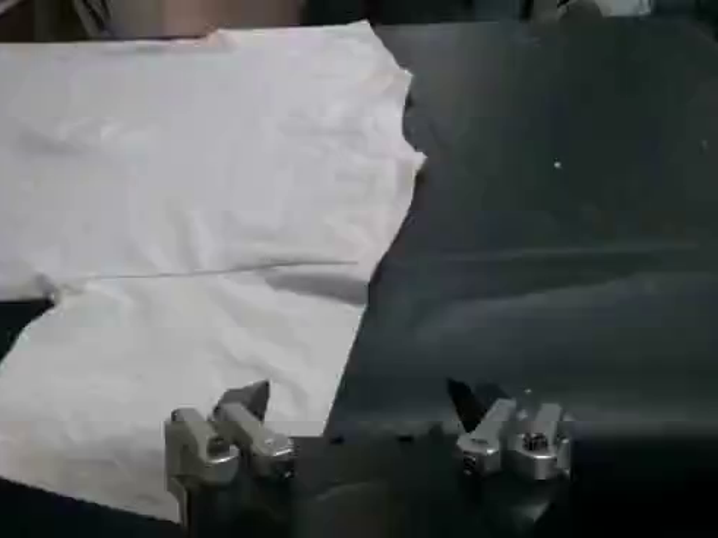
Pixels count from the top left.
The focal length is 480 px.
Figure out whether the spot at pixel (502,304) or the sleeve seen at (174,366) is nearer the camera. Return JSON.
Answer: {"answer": "sleeve seen at (174,366)"}
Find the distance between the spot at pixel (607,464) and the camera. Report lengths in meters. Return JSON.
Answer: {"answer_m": 0.235}
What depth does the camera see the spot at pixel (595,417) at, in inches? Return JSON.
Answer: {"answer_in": 9.9}
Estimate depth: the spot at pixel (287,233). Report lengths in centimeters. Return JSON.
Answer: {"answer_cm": 34.2}
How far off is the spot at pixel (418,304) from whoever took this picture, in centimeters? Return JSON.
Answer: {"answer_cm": 31.1}
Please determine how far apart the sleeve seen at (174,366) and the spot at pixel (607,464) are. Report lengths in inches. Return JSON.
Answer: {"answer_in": 9.1}
